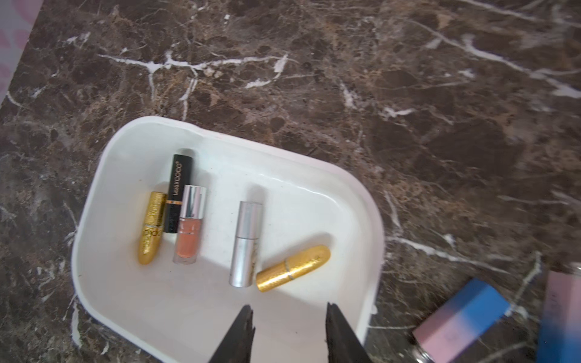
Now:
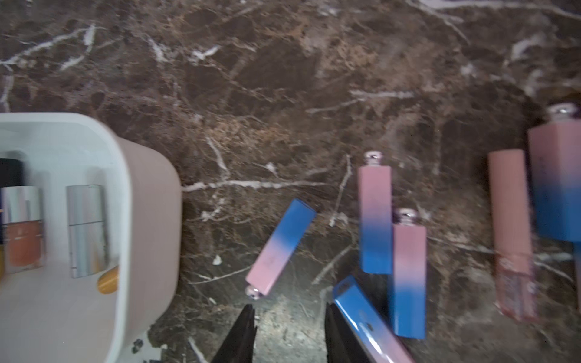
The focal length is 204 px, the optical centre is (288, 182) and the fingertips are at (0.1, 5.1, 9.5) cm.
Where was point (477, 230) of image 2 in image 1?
out of view
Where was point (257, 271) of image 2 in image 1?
[436, 341]
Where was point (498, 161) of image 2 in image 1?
out of view
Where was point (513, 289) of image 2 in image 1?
out of view
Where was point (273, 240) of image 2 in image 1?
[458, 318]
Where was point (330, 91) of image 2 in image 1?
[529, 184]
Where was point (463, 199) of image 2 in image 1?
out of view
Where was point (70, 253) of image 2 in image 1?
[230, 261]
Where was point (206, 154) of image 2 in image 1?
[381, 206]
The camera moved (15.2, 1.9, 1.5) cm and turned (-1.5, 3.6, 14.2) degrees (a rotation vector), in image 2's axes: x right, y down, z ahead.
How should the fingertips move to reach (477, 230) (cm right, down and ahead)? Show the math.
In image 1: out of view, so can't triangulate
Depth ~ 14.8 cm
Right of the camera ~ 13.8 cm
Down from the camera ~ 3.3 cm
Offset = (right, down, depth) - fingertips = (13.8, 3.3, 14.8) - (0.1, 5.1, 9.5) = (13.7, -1.8, 5.3) cm
Between the fingers? no
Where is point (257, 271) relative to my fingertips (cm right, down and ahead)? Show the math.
In image 1: (436, 341)
Lens distortion: small
With the camera's turn undone = (436, 341) rotated by (1.5, -3.6, -14.2) degrees = (446, 289)
Parallax in x = 446 - 257 = 189 px
Pixels from centre = 446 - 288 = 158 px
Depth = (focal length * move right - pixels from centre * move ahead) / parallax = (204 * 15.2 - 158 * 1.5) / 189 = (3100.8 - 237) / 189 = 2863.8 / 189 = 15.2 cm
Right of the camera ~ -2.3 cm
Down from the camera ~ 6.2 cm
Offset = (right, down, depth) - fingertips = (-2.3, 6.2, 15.2) - (0.1, 5.1, 9.5) = (-2.4, 1.1, 5.7) cm
Between the fingers? no
